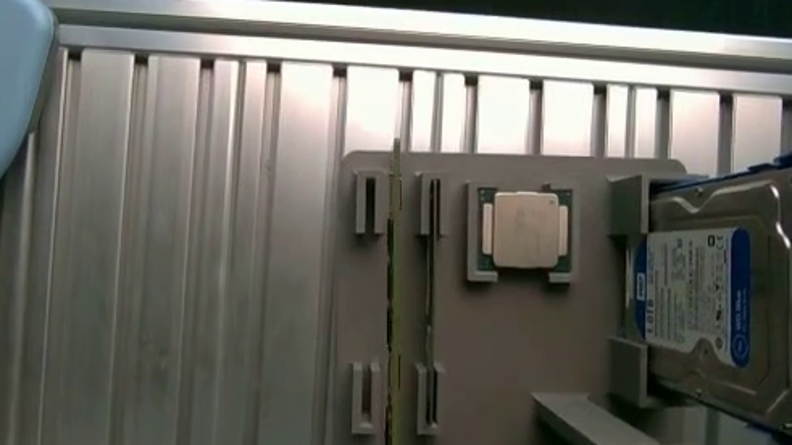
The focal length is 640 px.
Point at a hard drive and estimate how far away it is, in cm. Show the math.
Location: (741, 305)
Edge pixels: (743, 174), (743, 418)
Size in pixels = 418 - 174 = 244 px
True size ≈ 10.2 cm
Depth = focal length · true size / size in pixels = 640 · 10.2 / 244 = 26.8 cm
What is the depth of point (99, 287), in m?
0.373
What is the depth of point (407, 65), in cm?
38.4
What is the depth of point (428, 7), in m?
1.254
